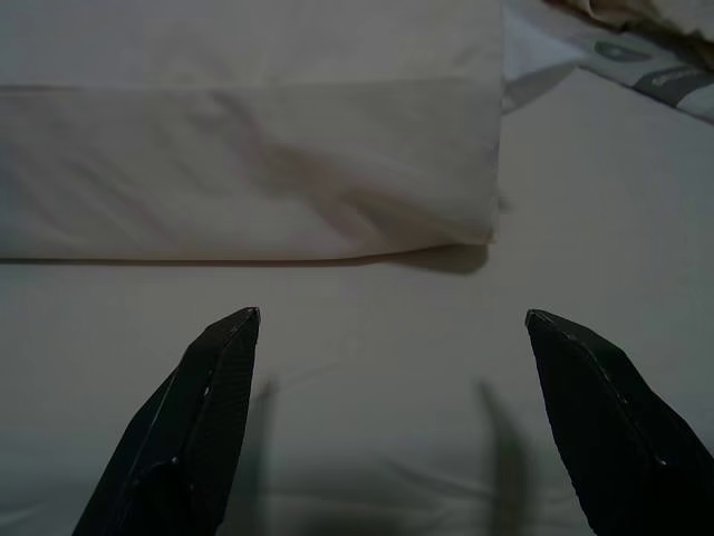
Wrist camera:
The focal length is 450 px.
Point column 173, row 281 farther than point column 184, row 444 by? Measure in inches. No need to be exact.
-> 5 inches
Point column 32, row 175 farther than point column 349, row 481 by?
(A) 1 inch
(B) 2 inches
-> (A) 1 inch
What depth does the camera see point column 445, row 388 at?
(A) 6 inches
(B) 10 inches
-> (A) 6 inches
